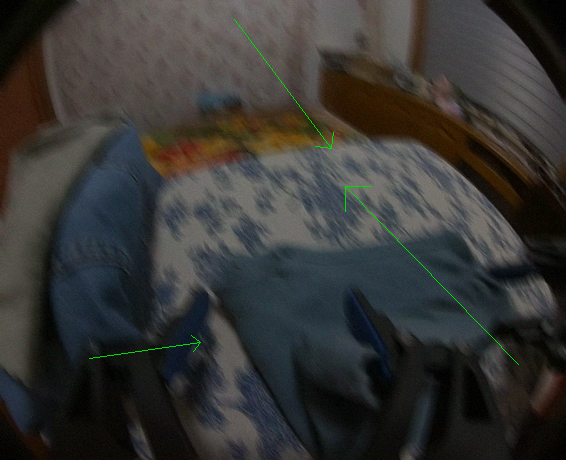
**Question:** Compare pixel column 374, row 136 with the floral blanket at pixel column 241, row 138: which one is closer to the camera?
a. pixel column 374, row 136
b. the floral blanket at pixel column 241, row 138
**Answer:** b.

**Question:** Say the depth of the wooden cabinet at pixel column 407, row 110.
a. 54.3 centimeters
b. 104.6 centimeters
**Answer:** b.

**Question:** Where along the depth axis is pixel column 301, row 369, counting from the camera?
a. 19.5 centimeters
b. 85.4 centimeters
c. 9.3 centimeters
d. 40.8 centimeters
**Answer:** c.

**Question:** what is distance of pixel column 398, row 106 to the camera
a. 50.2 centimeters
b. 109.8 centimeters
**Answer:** b.

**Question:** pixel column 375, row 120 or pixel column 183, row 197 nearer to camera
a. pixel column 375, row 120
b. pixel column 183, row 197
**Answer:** b.

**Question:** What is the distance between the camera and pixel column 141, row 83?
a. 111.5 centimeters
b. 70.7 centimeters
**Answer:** a.

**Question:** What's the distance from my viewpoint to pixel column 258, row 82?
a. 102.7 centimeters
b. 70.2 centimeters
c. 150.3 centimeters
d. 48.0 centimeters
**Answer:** c.

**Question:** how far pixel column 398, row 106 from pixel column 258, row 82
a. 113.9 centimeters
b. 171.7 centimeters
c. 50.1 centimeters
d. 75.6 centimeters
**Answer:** a.

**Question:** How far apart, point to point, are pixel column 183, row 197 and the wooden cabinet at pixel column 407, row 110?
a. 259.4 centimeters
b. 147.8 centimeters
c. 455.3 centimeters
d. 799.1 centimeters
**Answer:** b.

